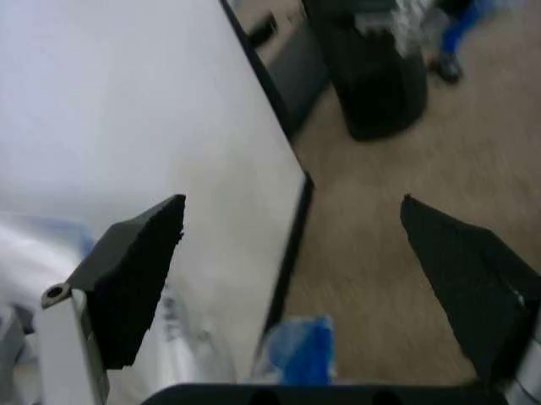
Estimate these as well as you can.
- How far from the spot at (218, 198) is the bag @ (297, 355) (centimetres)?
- 29.5 centimetres or so.
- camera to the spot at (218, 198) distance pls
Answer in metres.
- That's 0.529 metres.
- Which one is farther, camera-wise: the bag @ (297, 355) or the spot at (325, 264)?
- The spot at (325, 264), I'd say.
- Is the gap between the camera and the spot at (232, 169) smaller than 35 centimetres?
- no
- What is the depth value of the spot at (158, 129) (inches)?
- Estimated at 17.2 inches.
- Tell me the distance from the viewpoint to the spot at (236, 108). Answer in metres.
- The depth is 0.585 metres.
